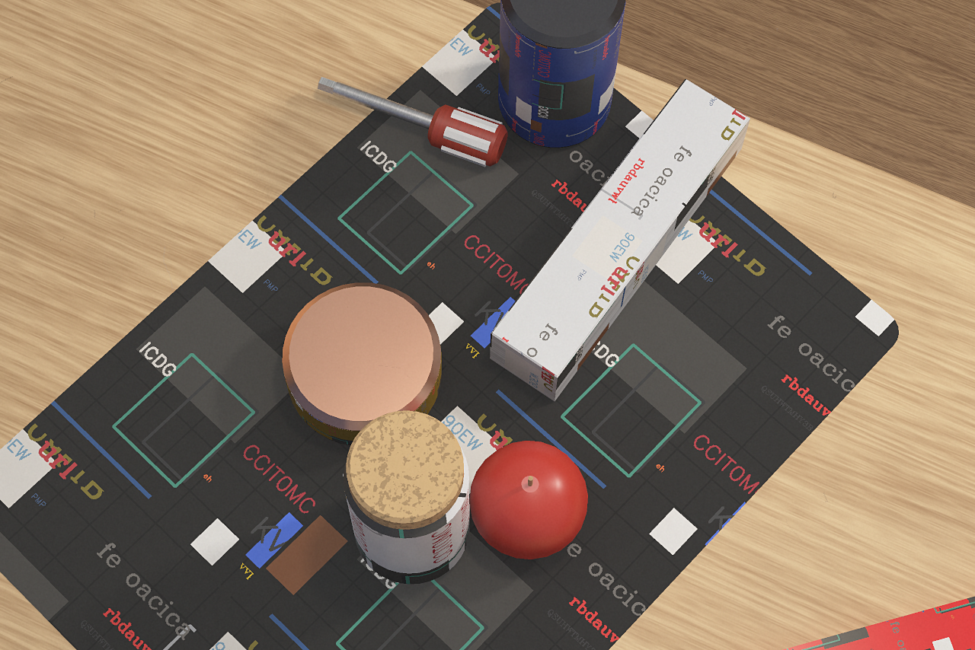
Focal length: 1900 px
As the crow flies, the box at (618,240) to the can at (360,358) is 6.1 in.
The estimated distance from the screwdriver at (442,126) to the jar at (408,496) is 10.3 in.
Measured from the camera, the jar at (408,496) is 35.3 in away.
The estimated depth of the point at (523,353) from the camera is 39.6 in.
